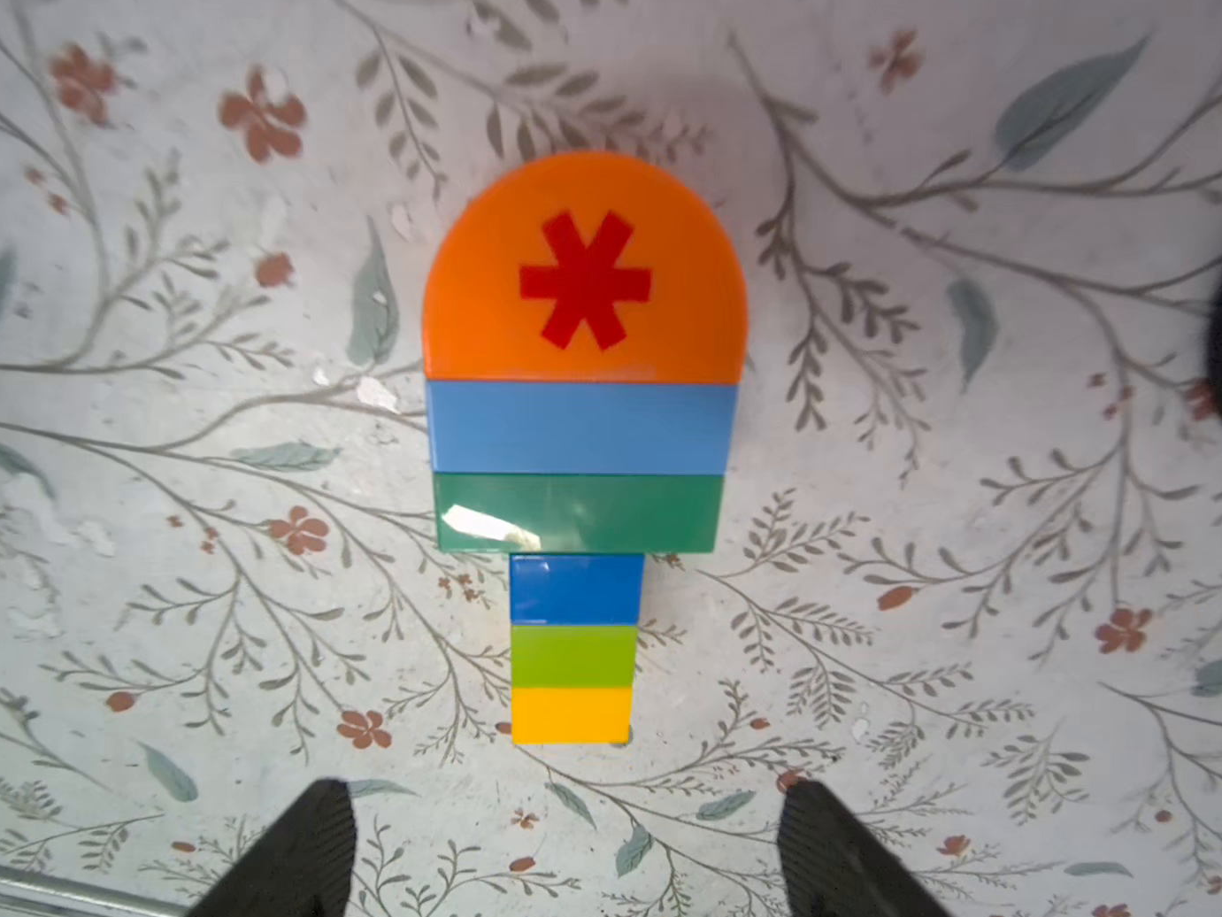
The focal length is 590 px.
**Question:** Need to know how long the green brick located at <586, 515> is before moving on. In meters, please.
**Answer:** approx. 0.059 meters

**Question:** What is the distance between the camera and the green brick located at <586, 515> in meters?
**Answer:** approx. 0.126 meters

**Question:** How distant is the orange block located at <674, 338> from the green brick located at <586, 515> in meters?
**Answer:** approx. 0.038 meters

